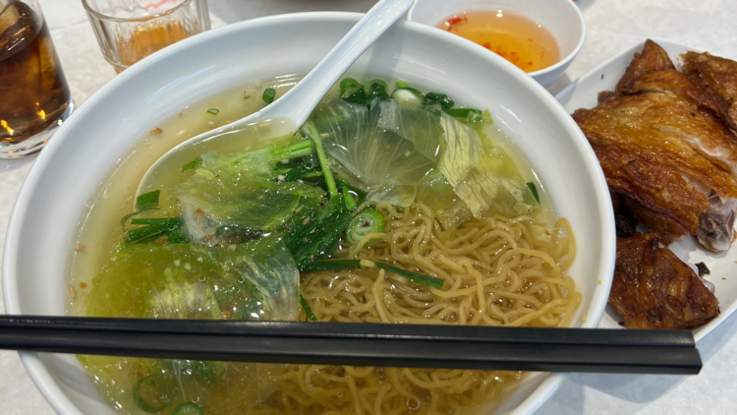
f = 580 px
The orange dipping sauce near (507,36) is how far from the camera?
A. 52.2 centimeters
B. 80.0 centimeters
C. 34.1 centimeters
C
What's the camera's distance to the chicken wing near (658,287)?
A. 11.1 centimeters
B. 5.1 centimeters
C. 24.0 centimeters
C
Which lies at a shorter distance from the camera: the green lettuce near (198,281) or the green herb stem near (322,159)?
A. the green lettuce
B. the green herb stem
A
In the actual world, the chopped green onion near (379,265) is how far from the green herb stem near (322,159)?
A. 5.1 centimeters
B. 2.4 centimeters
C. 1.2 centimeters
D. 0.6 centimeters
A
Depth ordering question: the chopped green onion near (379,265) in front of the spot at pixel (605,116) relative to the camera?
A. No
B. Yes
B
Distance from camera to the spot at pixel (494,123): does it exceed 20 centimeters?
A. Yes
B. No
A
